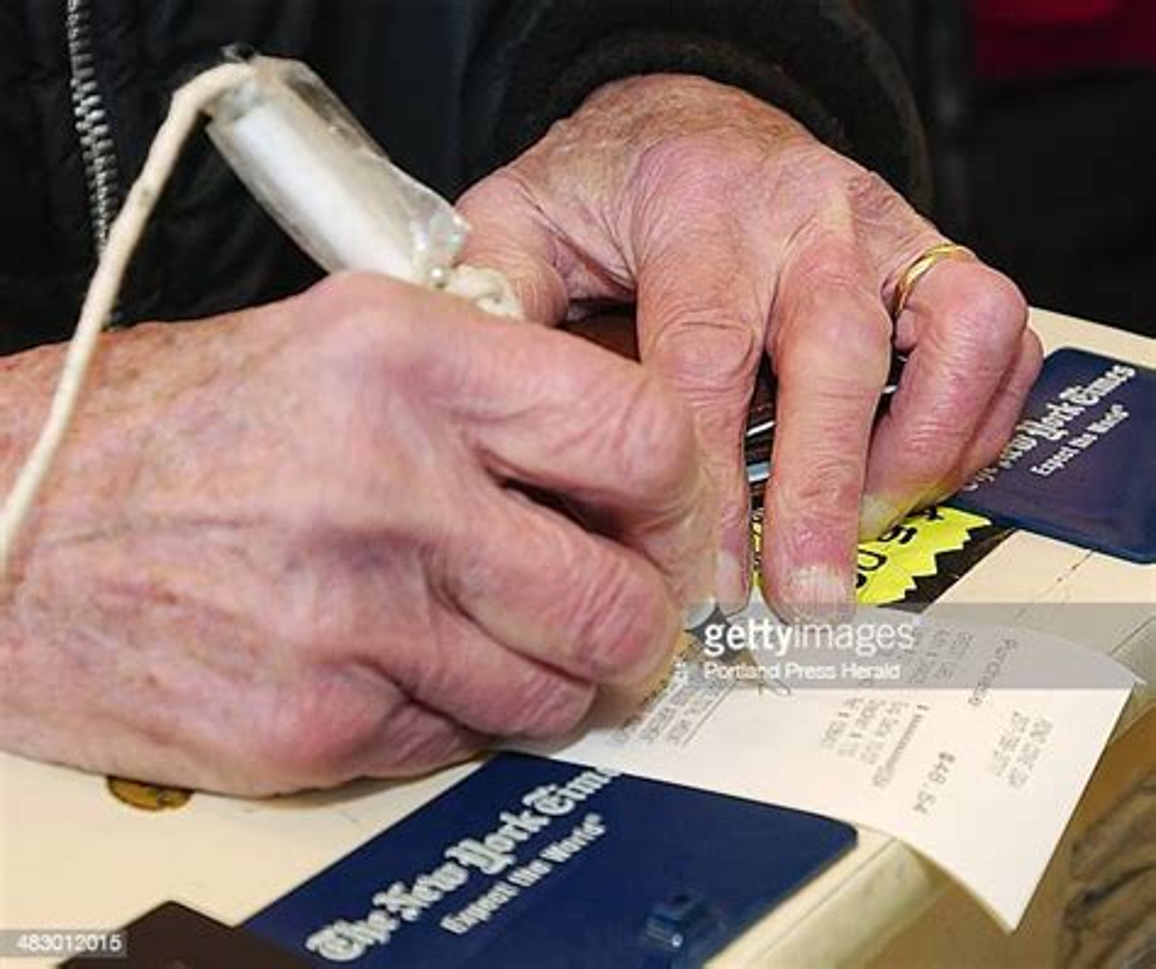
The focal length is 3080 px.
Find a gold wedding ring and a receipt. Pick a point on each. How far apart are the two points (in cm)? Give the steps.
Gold wedding ring: at (923, 272), depth ~ 66.9 cm
Receipt: at (884, 735), depth ~ 57.6 cm
Difference across the image ~ 9.5 cm
Depth difference = 66.9 - 57.6 = 9.3 cm
Distance = sqrt(difference across the image**2 + depth difference**2) = sqrt(9.5**2 + 9.3**2) = 13.3 cm
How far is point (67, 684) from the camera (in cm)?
55.7
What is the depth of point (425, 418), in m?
0.542
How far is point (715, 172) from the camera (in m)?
0.690
